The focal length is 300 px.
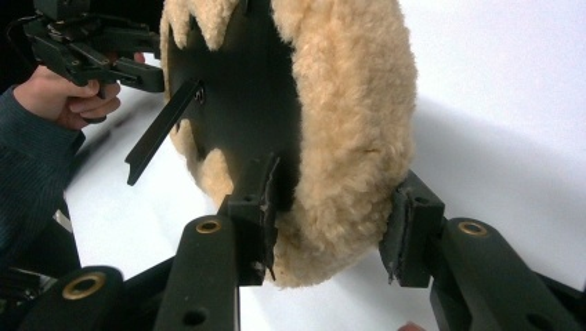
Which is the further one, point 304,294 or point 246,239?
point 304,294

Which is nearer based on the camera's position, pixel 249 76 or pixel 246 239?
pixel 246 239

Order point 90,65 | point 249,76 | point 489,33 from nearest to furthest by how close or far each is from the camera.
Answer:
point 249,76, point 489,33, point 90,65

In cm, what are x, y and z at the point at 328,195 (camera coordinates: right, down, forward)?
(1.0, 0.8, 8.3)

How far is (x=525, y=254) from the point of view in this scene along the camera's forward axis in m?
0.143

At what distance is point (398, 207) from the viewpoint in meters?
0.079

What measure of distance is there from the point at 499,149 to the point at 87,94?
36.1cm

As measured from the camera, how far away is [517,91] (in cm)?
18.9

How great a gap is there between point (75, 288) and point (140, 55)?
0.331 metres

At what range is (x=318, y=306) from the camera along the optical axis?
16.8 centimetres

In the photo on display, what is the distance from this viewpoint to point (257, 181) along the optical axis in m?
0.085

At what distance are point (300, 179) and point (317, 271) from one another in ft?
0.094

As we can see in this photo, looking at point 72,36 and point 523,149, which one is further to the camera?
point 72,36

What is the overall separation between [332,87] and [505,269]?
5.5 cm

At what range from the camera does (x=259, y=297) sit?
7.29 inches

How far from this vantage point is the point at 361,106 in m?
0.077

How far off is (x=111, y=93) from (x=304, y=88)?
32.1cm

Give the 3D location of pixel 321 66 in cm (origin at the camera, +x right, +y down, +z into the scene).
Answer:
(0.8, -2.6, 7.9)

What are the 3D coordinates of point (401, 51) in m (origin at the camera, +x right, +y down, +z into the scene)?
(0.029, -0.030, 0.080)

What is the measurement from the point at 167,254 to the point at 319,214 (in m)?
0.190

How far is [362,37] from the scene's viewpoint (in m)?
0.076

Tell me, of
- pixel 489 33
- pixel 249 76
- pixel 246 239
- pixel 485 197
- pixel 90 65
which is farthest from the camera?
pixel 90 65

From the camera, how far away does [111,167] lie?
13.28 inches
